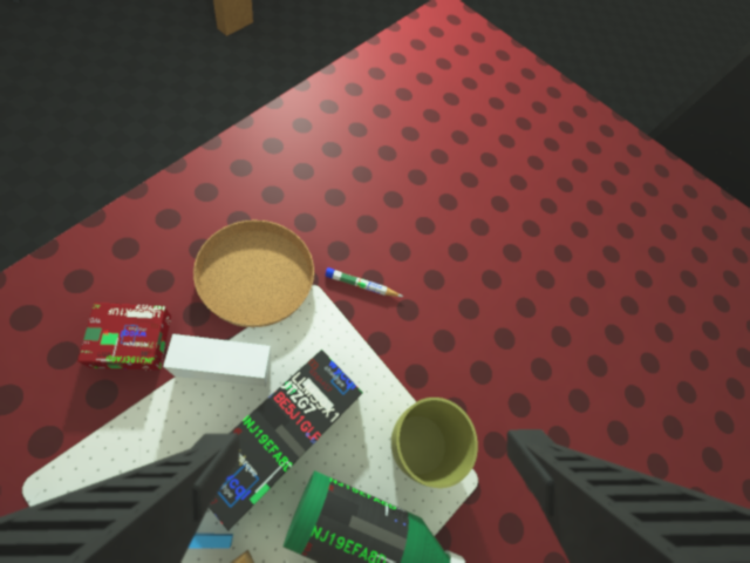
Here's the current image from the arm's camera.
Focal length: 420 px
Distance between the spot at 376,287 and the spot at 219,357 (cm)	18 centimeters
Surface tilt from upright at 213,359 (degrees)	90°
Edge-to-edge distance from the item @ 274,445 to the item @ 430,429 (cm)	4 centimeters
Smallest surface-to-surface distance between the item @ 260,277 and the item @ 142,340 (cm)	3 centimeters
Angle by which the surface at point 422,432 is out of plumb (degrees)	90°
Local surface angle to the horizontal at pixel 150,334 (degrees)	0°
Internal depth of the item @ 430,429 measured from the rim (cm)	6 centimeters
